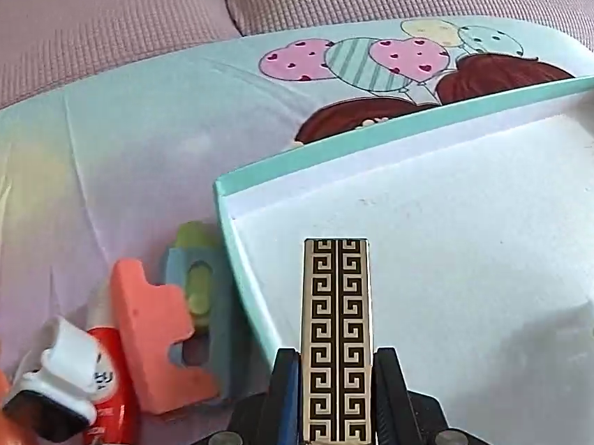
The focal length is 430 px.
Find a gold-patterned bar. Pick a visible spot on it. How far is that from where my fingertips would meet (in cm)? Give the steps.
Where the fingertips would meet: at (330, 363), depth ~ 13.1 cm
Gold-patterned bar: at (337, 330), depth ~ 11.9 cm
Forward = object depth - fingertip depth = 11.9 - 13.1 = -1.2 cm
Right of the fingertips ~ 0.2 cm
Down from the fingertips ~ -1.3 cm
Total distance = sqrt(forward**2 + right**2 + down**2) = sqrt((-1.2)**2 + 0.2**2 + (-1.3)**2) = 1.8 cm
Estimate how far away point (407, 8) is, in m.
0.397
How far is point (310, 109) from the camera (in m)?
0.261
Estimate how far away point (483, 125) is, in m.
0.238
